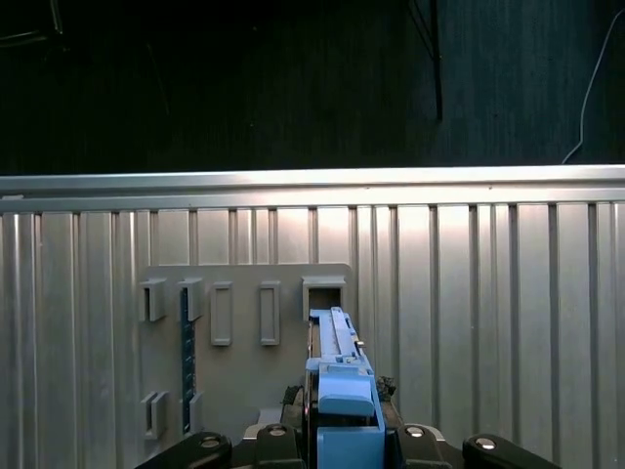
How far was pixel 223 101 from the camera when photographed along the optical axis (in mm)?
1188

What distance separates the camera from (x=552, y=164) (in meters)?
1.17

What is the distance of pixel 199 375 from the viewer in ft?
1.22

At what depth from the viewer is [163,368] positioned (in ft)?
1.23

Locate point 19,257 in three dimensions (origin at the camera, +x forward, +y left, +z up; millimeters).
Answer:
(383, 294, -19)

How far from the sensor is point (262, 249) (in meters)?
0.38

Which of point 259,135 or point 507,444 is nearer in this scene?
point 507,444

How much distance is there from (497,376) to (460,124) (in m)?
0.96

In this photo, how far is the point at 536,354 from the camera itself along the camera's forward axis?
0.38 metres

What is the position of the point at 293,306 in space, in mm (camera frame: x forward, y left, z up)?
(370, 18, -65)

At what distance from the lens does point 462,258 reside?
0.38 m

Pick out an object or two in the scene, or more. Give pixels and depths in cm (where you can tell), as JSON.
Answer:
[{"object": "ribbed metal table", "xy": [487, 313], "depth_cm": 38.0}, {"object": "grey plate", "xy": [245, 293], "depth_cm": 37.0}, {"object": "disk", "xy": [338, 361]}]

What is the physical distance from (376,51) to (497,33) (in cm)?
37.4

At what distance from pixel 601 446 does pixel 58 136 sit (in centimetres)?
145.8

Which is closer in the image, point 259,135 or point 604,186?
point 604,186

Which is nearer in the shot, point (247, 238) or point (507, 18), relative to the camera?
point (247, 238)

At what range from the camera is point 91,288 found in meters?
0.38

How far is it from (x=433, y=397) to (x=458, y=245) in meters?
0.15
